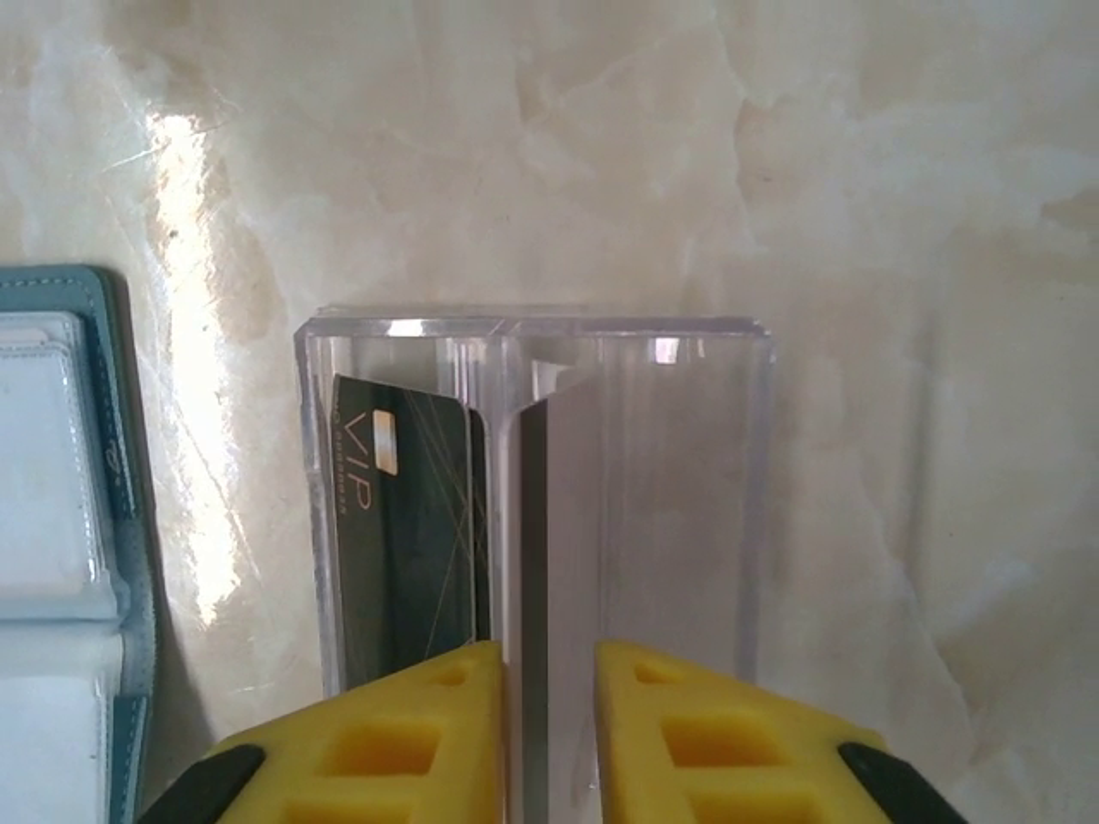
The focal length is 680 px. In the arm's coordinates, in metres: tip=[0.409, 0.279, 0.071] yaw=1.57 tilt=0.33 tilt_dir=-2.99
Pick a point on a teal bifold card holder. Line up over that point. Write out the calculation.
Teal bifold card holder: pixel (78, 625)
Going straight down, the gripper lands at: (556, 643)
Offset right in the image ≈ -0.113 m
Offset up in the image ≈ -0.019 m (measured parallel to the ground, though from here the point appears above the landing spot)
Image right, in the arm's axes = (cos(yaw), sin(yaw)) = (cos(1.57), sin(1.57)) = (0.001, 1.000)
Image up, in the arm's axes = (-sin(yaw), cos(yaw)) = (-1.000, 0.001)
Move = offset right × image right + offset up × image up = -0.113 × (0.001, 1.000) + (-0.019) × (-1.000, 0.001) = (0.019, -0.113) m
Target = tip + move = (0.409, 0.279) + (0.019, -0.113) = (0.428, 0.166) m
Length of the move = √(0.019² + (-0.113)²) = 0.115 m
Lined up to begin with (within 0.02 m)? 0.115 ≥ 0.02, so no
